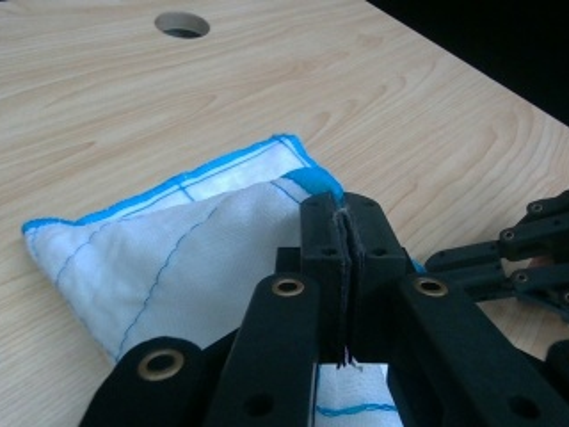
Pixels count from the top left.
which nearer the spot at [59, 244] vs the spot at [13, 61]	The spot at [59, 244].
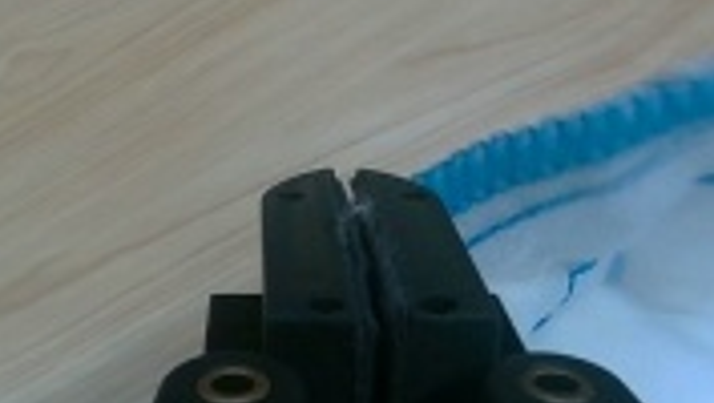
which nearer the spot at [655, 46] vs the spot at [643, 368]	The spot at [643, 368].
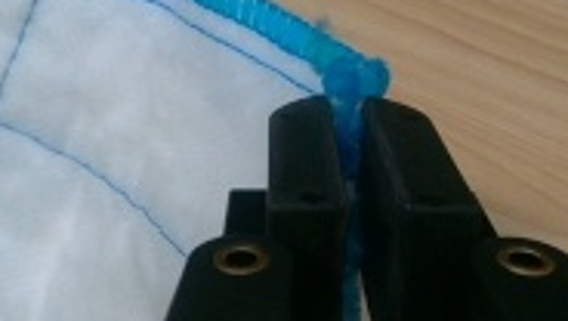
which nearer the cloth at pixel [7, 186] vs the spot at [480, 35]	The cloth at pixel [7, 186].
